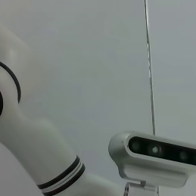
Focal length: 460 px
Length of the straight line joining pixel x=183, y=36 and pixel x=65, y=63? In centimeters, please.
It comes to 21.4 centimeters.
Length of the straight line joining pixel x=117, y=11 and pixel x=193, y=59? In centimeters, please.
It comes to 15.9 centimeters.
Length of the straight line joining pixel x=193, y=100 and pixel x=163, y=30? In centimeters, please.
It comes to 13.5 centimeters.
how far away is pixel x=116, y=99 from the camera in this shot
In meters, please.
Roughly 0.803 meters.
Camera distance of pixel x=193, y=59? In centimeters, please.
The depth is 81.1 centimeters.
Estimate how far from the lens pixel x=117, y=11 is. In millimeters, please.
Estimated at 808 millimeters.
